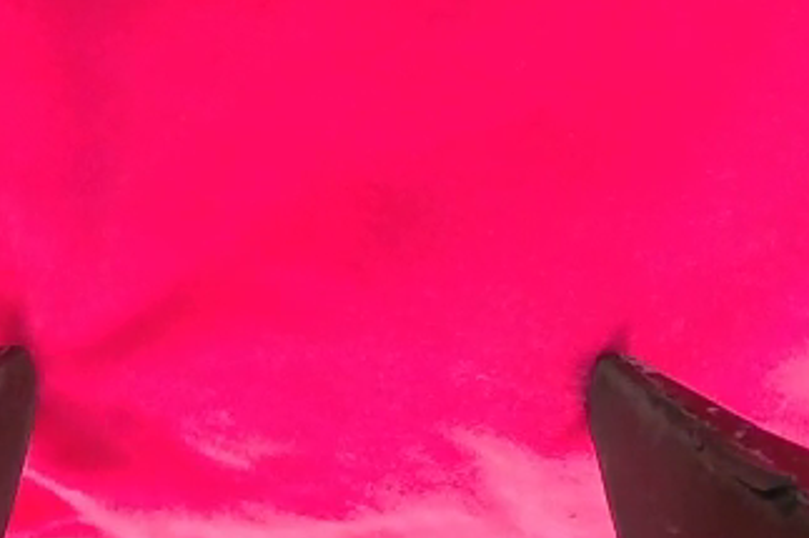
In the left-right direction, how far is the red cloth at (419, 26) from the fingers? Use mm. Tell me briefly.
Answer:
I'd say 14mm right.
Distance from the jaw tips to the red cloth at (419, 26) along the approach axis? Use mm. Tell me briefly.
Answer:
Roughly 19mm ahead of the tips.
